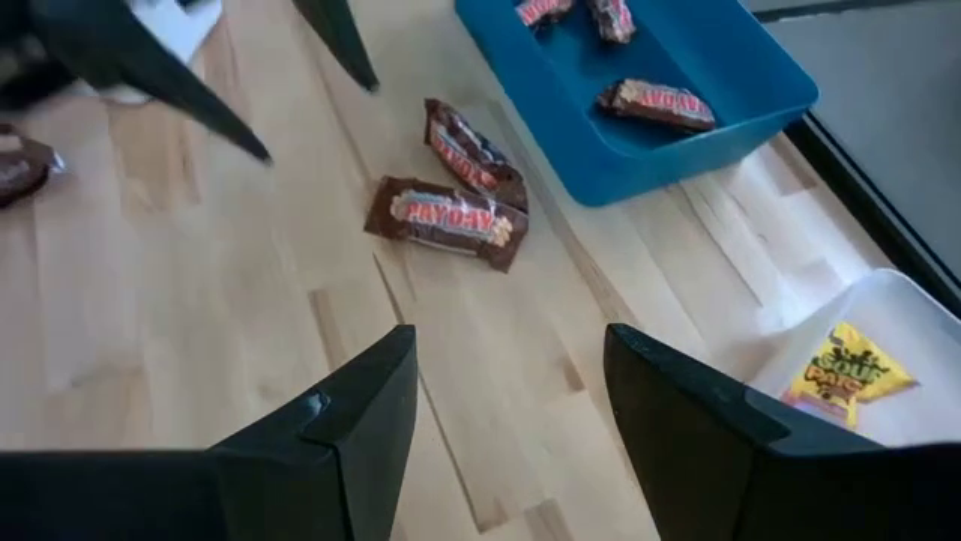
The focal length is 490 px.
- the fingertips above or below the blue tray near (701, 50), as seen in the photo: below
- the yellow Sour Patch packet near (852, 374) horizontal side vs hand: right
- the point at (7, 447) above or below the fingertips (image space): below
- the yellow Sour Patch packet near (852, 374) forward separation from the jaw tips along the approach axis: 5.8 in
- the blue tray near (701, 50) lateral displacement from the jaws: right by 7.0 in
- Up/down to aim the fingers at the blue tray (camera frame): up
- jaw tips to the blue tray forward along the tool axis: 14.1 in
